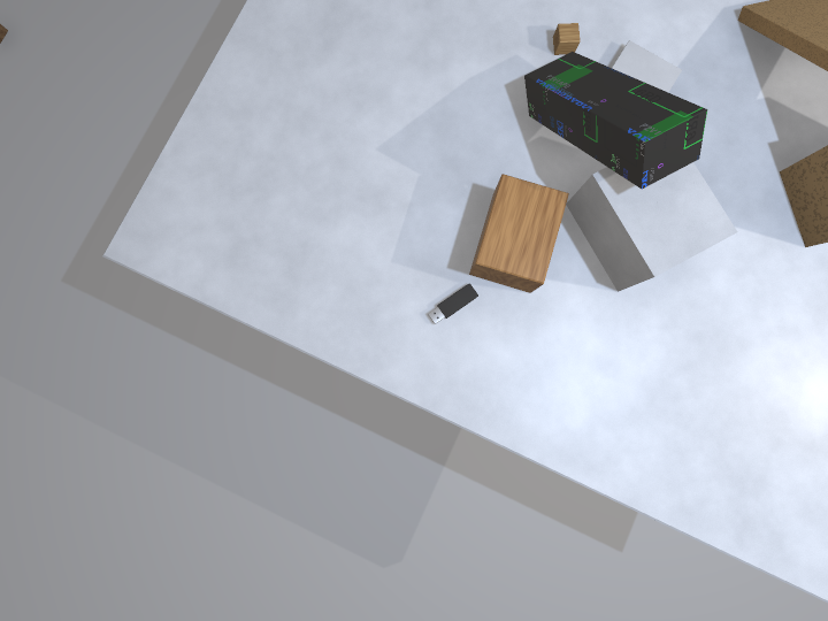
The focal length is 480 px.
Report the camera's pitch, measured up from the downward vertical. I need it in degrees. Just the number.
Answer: 7
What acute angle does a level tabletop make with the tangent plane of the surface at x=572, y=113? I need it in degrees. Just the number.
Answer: 90
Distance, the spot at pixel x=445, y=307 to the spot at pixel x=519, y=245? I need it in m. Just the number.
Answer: 0.091
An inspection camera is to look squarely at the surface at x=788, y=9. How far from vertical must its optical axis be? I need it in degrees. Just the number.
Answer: 33
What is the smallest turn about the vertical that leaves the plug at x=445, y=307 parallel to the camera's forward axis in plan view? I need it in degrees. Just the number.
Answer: 56
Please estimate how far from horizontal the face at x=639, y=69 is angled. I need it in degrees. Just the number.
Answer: 0
